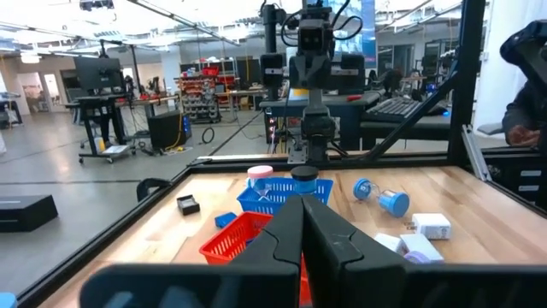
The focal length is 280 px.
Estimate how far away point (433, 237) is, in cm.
41.4
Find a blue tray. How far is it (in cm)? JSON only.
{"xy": [259, 205], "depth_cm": 46.1}
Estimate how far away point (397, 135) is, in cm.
71.8
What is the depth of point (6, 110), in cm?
507.1
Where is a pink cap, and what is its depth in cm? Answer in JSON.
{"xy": [259, 171], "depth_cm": 46.8}
